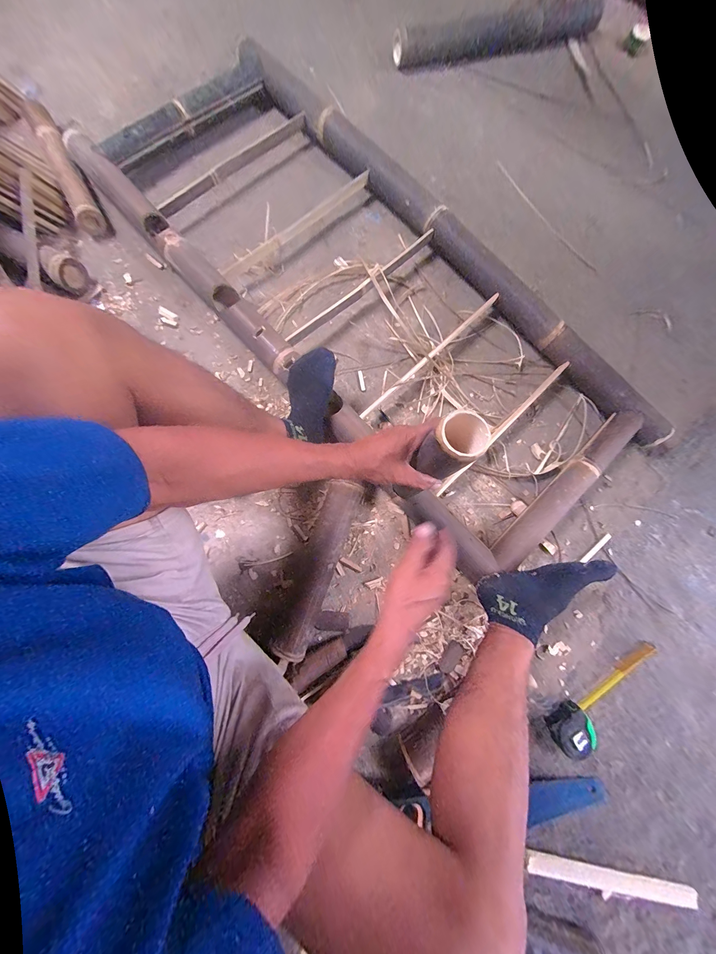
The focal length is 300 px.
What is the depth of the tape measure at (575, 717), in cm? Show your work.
Edges: (551, 738), (655, 648)
Real span: about 28.1 cm
Span in pixels = sqrt((655 - 551)^2 + (738 - 648)^2) = 138 px
Depth = focal length * real span / span in pixels = 300 * 28.1 / 138 = 61.1 cm
